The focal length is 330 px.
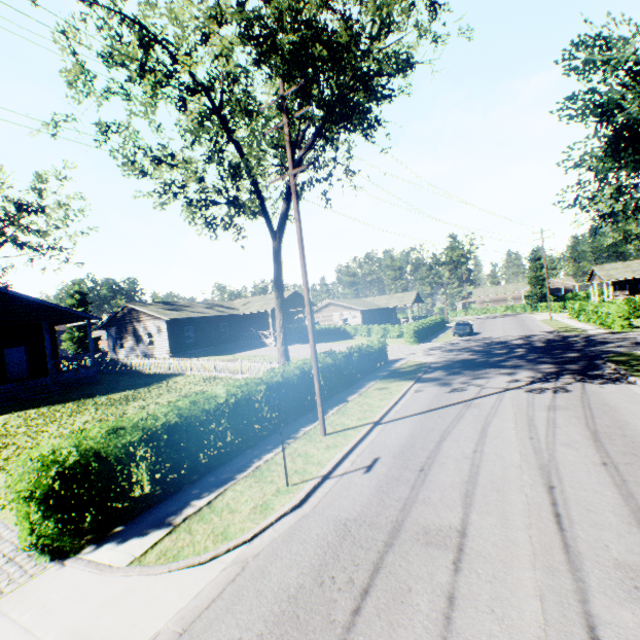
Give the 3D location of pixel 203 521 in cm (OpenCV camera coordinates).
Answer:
(-249, 429, 693)

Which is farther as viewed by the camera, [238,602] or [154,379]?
[154,379]

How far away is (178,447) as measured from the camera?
8.52 m

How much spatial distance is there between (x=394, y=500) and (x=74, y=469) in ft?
21.9

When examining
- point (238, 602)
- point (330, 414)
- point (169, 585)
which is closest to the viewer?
point (238, 602)

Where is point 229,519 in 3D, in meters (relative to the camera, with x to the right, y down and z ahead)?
(-1.91, 4.22, 6.90)

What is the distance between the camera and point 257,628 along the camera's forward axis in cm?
442

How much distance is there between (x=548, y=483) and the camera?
7080 millimetres

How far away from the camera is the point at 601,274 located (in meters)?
45.3

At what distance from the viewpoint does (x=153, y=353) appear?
107ft

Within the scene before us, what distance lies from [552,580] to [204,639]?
16.0 feet

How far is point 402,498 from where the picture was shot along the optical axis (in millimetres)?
7130

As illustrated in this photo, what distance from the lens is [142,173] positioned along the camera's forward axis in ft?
51.3

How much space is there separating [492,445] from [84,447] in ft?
33.1

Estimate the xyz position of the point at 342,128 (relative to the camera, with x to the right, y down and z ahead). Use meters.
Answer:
(1.16, -10.16, 17.59)

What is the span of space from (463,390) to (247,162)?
1413cm

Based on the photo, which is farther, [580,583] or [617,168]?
[617,168]

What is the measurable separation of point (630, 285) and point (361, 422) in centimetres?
6093

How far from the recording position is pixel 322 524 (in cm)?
652

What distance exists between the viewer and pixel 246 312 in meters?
39.1

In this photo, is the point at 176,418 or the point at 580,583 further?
the point at 176,418

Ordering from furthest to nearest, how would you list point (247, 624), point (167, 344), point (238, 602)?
point (167, 344), point (238, 602), point (247, 624)

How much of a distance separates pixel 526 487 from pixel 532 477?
1.56ft
